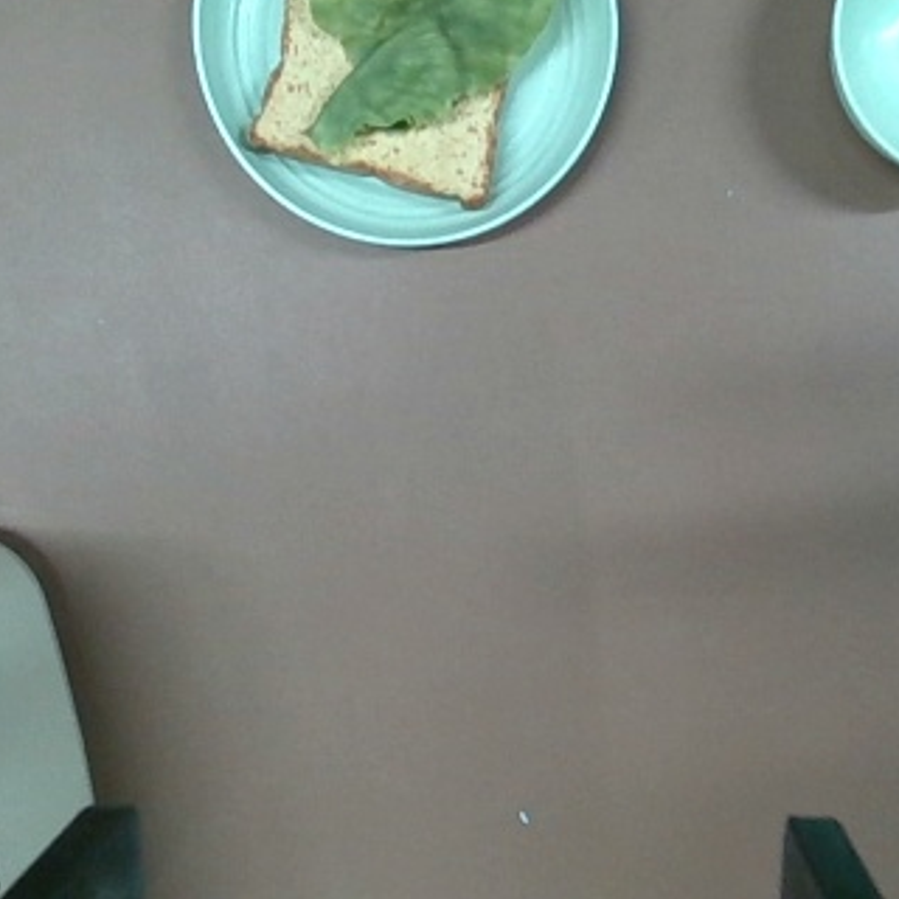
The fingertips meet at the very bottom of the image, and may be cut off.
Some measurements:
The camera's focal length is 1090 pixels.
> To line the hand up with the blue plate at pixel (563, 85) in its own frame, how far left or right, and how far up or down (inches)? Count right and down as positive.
1.0, -8.4
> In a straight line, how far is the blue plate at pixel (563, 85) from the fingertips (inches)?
17.3
